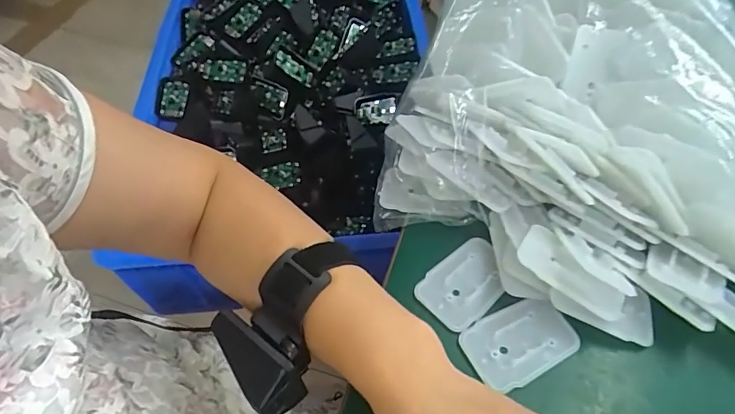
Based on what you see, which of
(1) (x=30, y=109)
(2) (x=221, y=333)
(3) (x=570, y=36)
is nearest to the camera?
(1) (x=30, y=109)

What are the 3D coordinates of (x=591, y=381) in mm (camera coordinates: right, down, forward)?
(134, 105, 279)

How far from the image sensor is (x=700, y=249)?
0.295 meters

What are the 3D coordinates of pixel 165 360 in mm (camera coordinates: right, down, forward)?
(-163, 124, 374)

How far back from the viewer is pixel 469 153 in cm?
34.7

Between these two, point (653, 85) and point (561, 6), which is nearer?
point (653, 85)

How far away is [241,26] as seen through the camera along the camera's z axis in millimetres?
684

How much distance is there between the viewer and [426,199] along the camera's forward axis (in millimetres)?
355

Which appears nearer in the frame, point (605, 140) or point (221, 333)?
point (221, 333)

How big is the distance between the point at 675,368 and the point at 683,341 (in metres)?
0.018

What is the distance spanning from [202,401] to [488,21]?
370mm

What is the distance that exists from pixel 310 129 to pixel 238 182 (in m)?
0.309

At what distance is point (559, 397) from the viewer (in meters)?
0.274

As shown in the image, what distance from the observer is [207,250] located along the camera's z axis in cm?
29.2

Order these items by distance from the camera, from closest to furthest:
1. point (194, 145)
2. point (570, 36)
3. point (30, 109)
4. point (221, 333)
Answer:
1. point (30, 109)
2. point (221, 333)
3. point (194, 145)
4. point (570, 36)

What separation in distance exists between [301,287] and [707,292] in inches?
9.36

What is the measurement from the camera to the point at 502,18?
0.350 meters

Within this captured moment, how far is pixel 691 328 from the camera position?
28.2cm

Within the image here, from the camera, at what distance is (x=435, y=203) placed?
1.150ft

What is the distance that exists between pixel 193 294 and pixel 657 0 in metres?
0.527

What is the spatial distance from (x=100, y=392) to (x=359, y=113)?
0.439 meters

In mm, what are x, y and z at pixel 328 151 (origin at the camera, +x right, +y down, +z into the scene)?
(-51, -73, 608)

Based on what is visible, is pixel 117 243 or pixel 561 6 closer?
pixel 117 243
